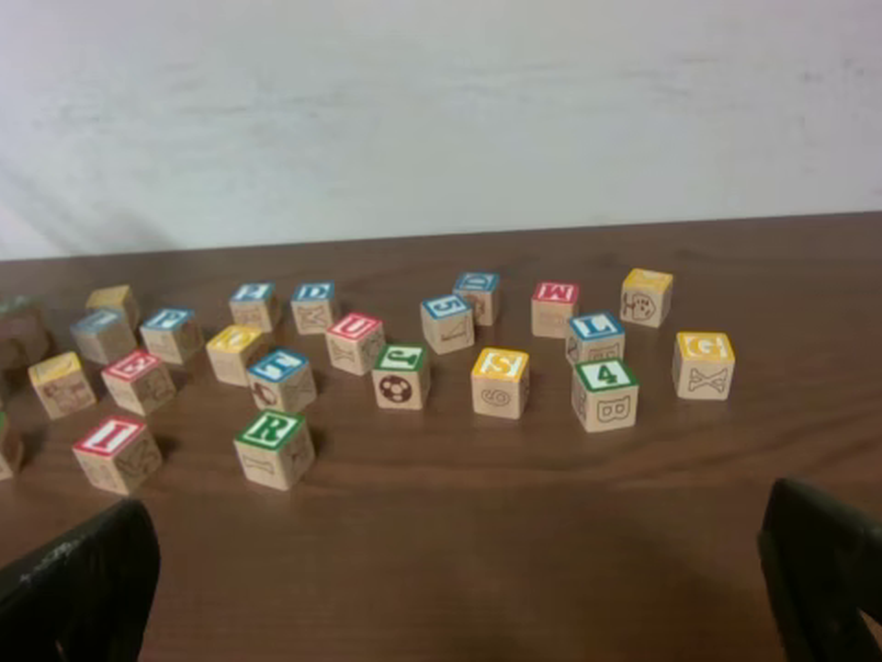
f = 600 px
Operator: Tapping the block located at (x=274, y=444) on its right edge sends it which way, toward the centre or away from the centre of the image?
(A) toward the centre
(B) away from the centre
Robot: B
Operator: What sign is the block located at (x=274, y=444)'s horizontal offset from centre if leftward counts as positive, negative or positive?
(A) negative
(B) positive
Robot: B
